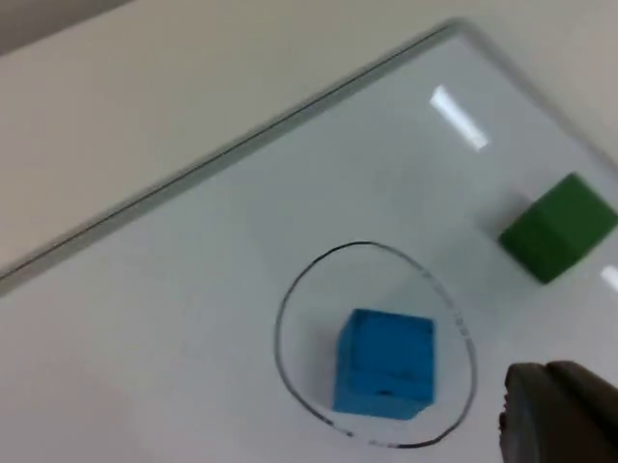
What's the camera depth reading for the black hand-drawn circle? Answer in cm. ~39.9 centimetres.
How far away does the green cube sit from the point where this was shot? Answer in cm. ~39.7 centimetres.
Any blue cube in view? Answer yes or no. Yes.
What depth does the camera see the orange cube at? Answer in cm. No orange cube visible.
